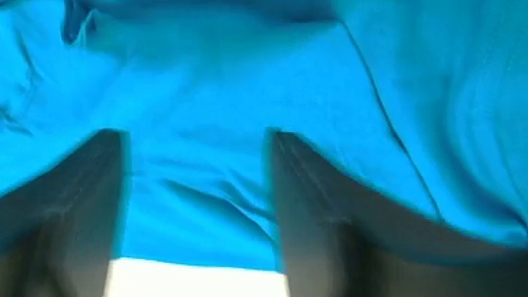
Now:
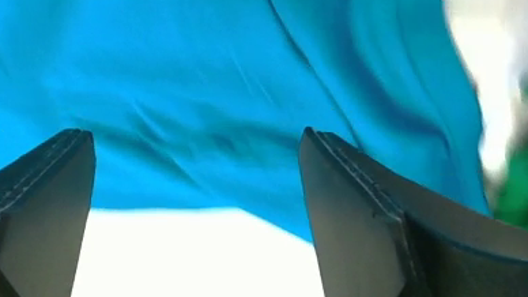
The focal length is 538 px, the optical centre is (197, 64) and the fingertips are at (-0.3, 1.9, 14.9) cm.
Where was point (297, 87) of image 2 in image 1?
[389, 168]
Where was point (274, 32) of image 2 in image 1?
[374, 118]
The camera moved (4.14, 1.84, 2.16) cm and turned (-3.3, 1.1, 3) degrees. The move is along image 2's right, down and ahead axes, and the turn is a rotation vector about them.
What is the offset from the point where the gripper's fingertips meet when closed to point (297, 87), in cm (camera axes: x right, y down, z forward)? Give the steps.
Match in image 1: (389, 168)
Lens distortion: small
With the camera's turn undone = (389, 168) rotated by (3.3, -1.1, -3) degrees = (380, 126)
Shift in x = 380 - 297 = 83 px
Pixels from centre = 380 - 197 = 183 px
Depth = (focal length * move right - pixels from centre * move ahead) / shift = (538 * 4.14 - 183 * 2.16) / 83 = (2227.32 - 395.28) / 83 = 1832.04 / 83 = 22.1 cm
Right of the camera = (x - centre x) * depth / focal length = (297 - 197) * 22.1 / 538 = 4.1 cm
Down from the camera = (y - centre y) * depth / focal length = (87 - 64) * 22.1 / 538 = 0.9 cm
Offset = (right, down, depth) - fingertips = (4.1, 0.9, 22.1) - (-0.3, 1.9, 14.9) = (4.4, -1.0, 7.2) cm
Between the fingers? no
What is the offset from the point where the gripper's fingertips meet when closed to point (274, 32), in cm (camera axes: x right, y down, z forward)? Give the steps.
Match in image 1: (374, 118)
Lens distortion: small
With the camera's turn undone = (374, 118) rotated by (3.3, -1.1, -3) degrees = (364, 78)
Shift in x = 364 - 274 = 90 px
Pixels from centre = 364 - 197 = 167 px
Depth = (focal length * move right - pixels from centre * move ahead) / shift = (538 * 4.14 - 167 * 2.16) / 90 = (2227.32 - 360.72) / 90 = 1866.6 / 90 = 20.7 cm
Right of the camera = (x - centre x) * depth / focal length = (274 - 197) * 20.7 / 538 = 3.0 cm
Down from the camera = (y - centre y) * depth / focal length = (32 - 64) * 20.7 / 538 = -1.2 cm
Offset = (right, down, depth) - fingertips = (3.0, -1.2, 20.7) - (-0.3, 1.9, 14.9) = (3.3, -3.1, 5.8) cm
Between the fingers? no
